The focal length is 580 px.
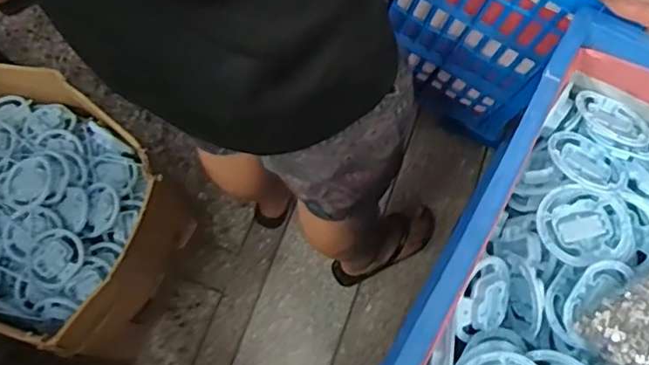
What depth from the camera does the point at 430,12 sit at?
85.0 cm

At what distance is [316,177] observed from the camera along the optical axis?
2.869 feet

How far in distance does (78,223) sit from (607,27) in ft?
3.04

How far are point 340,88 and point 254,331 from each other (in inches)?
33.63

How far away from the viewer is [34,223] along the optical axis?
108.0 centimetres

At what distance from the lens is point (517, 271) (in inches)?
27.32

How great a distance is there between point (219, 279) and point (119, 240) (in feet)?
1.15

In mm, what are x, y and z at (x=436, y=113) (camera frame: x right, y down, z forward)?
(292, -179, 1485)

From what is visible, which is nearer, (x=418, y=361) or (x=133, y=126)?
(x=418, y=361)

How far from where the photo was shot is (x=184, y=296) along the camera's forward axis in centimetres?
138.1

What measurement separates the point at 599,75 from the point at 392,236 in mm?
687

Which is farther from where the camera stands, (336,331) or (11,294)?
(336,331)

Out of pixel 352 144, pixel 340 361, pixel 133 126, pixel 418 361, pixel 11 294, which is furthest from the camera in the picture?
pixel 133 126

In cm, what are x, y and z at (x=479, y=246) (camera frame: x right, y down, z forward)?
(16.3, 6.6, 60.3)

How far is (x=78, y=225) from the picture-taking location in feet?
3.57

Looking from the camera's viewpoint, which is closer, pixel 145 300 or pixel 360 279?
pixel 145 300

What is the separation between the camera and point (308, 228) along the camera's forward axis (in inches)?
42.84

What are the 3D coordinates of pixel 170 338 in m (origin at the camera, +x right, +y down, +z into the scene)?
(-0.347, 0.351, 1.358)

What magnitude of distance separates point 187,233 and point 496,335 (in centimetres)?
77.3

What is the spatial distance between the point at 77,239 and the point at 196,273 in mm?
385

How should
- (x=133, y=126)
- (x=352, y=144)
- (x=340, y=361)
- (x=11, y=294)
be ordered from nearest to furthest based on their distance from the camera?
1. (x=352, y=144)
2. (x=11, y=294)
3. (x=340, y=361)
4. (x=133, y=126)

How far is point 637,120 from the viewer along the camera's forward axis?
2.460 ft

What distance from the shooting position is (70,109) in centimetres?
126.4
